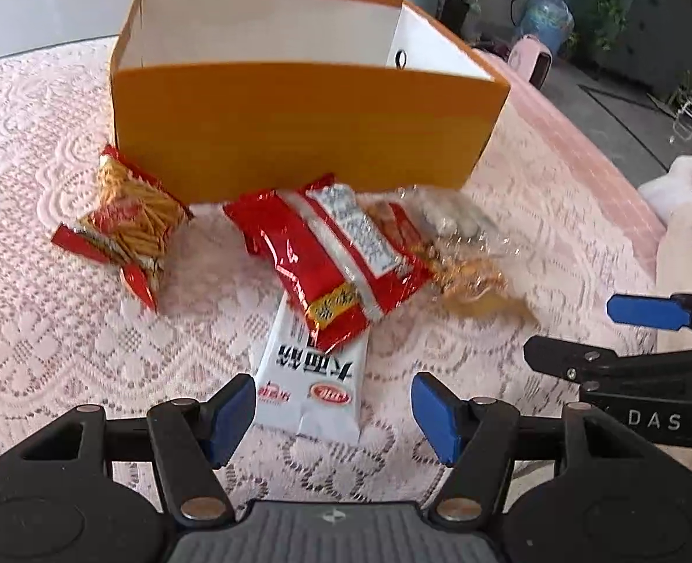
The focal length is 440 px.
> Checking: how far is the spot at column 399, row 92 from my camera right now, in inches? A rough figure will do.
approx. 11 inches
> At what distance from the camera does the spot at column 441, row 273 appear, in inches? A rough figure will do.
approx. 11 inches
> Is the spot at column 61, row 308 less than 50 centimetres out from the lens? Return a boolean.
true
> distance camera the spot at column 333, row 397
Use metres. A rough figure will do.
approx. 0.23 metres
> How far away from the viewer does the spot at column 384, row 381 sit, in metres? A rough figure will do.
approx. 0.25 metres
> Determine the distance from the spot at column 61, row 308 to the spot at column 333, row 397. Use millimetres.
approx. 179 millimetres
